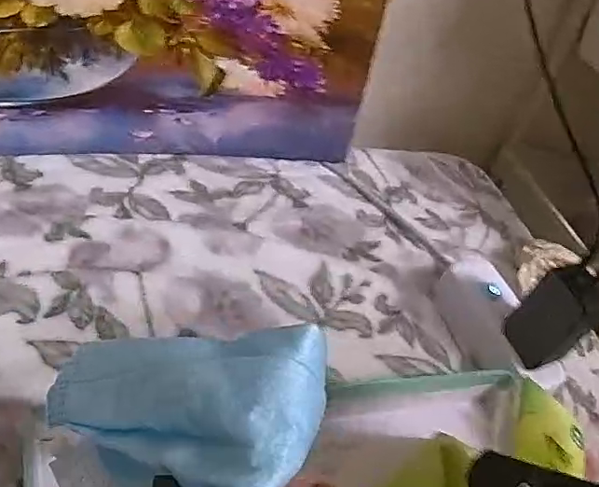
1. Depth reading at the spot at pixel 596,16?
About 53.6 centimeters.
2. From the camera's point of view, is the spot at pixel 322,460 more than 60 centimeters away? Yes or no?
No.
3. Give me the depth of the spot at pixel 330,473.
About 28.7 centimeters.
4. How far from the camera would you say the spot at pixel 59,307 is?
About 31.4 centimeters.
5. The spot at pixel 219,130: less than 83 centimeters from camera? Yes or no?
Yes.
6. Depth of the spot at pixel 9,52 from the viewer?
About 36.5 centimeters.
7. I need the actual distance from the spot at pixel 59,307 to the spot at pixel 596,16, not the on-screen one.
About 60.0 centimeters.
